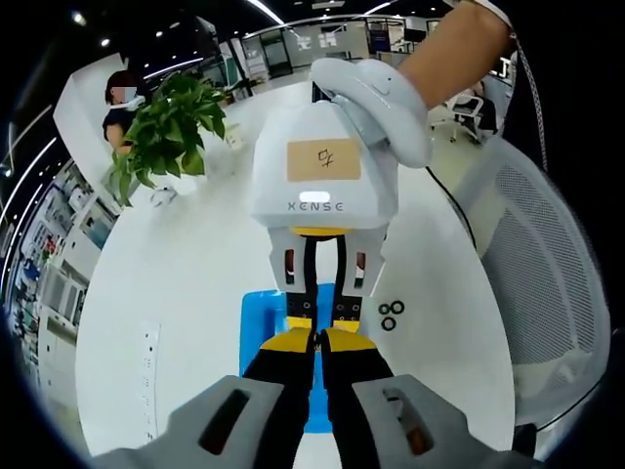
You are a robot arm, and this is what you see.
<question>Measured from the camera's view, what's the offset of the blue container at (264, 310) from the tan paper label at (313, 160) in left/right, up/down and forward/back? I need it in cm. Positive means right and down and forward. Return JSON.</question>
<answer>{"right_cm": -7.1, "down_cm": 12.9, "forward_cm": 19.5}</answer>
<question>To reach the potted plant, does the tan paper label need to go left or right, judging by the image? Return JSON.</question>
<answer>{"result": "left"}</answer>
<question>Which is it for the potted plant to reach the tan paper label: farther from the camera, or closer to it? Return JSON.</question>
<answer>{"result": "closer"}</answer>
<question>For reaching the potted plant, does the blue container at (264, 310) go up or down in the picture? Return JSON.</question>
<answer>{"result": "up"}</answer>
